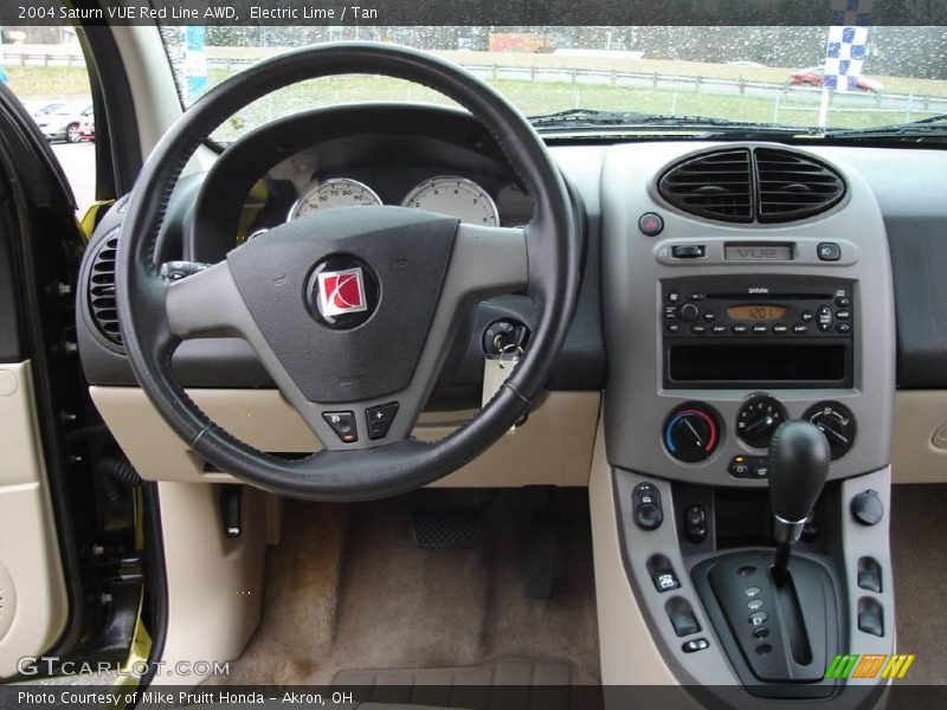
Checking the spot at pixel (495, 556) against the steering wheel, the one with less depth is the steering wheel.
From where the picture was taken, the red and blue temperature dial is about 1.27 m away.
Of the gear shift lever and the spot at pixel (506, 2), nearest the camera position is the gear shift lever.
In camera coordinates, the spot at pixel (446, 182) has a depth of 1.32 m.
The spot at pixel (382, 475) lies at roughly 1.08 m from the camera.
